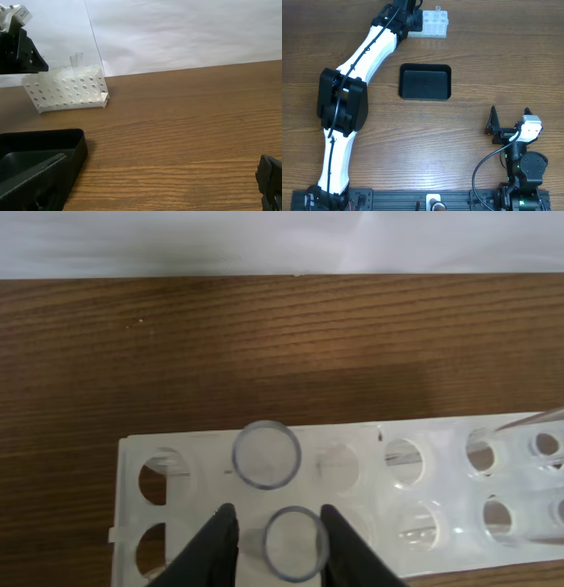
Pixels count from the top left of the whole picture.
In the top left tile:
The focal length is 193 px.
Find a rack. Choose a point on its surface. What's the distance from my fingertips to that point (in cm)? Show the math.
Where the fingertips would meet: pixel (164, 166), depth ≈ 9.9 cm
Rack: pixel (64, 90), depth ≈ 45.6 cm
Ahead = object depth − fingertip depth = 45.6 − 9.9 = 35.7 cm
Right of the fingertips ≈ -23.6 cm
Down from the fingertips ≈ -7.1 cm
Straight-line distance = √(ahead² + right² + down²) = √(35.7² + (-23.6)² + (-7.1)²) = 43.4 cm
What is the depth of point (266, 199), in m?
0.088
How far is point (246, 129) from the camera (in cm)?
35.6
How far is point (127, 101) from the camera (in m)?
0.494
